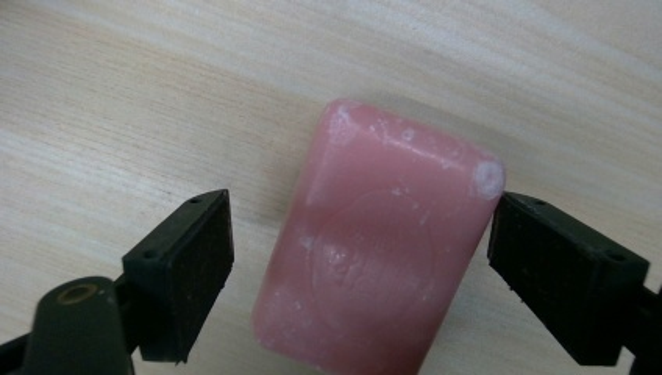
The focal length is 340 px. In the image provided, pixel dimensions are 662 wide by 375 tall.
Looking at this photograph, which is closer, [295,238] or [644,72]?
[295,238]

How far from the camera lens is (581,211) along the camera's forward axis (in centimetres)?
11.5

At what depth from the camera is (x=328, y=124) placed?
0.08 m

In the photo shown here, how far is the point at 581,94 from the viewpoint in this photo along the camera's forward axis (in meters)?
0.11

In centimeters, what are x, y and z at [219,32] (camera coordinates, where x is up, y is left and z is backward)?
(5.1, 3.7, -11.2)

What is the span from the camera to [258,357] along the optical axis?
0.431ft

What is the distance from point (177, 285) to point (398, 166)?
0.167 ft

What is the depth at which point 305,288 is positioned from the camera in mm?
81

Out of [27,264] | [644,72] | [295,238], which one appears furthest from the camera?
[27,264]

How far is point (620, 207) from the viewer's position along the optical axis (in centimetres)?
11.4

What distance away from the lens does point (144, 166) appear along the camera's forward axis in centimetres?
12.1

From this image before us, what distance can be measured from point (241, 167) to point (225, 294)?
4.9 centimetres

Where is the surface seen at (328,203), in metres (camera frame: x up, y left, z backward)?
(-0.004, 0.000, -0.077)

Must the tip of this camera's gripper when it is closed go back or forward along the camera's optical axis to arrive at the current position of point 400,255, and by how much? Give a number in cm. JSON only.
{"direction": "back", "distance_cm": 3.4}

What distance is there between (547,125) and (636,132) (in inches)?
1.11

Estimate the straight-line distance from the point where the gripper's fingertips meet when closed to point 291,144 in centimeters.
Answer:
3.1

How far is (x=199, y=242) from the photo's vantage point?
7.4cm

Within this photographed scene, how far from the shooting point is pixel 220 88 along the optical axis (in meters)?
0.12

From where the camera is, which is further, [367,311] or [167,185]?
[167,185]

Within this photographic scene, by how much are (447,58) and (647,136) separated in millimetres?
70

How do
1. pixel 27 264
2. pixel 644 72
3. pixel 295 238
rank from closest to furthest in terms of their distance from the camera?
pixel 295 238
pixel 644 72
pixel 27 264

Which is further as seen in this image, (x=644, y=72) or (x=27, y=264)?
(x=27, y=264)

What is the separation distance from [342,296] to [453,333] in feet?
0.22

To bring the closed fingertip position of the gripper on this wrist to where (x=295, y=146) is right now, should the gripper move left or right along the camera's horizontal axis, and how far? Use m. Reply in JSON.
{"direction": "left", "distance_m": 0.021}

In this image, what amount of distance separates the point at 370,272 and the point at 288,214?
0.94 inches

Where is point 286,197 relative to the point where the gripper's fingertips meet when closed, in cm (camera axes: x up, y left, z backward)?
(0.3, 2.4, -0.8)

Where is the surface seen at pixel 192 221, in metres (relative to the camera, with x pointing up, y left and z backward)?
(-0.008, 0.031, -0.076)
